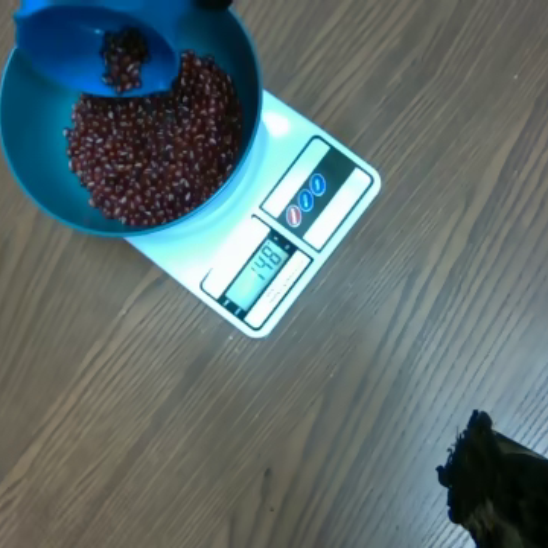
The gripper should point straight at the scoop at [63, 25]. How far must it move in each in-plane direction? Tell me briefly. Translate 0.09 m left and 0.08 m up.
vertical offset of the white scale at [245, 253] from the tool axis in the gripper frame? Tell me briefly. You'd move 0.07 m down.
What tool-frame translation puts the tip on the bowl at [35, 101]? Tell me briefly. It's 0.13 m left, 0.03 m up and 0.28 m forward.
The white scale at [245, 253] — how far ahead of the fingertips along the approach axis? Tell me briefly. The white scale is 0.26 m ahead.
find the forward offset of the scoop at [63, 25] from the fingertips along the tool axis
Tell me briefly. Estimated 0.22 m.
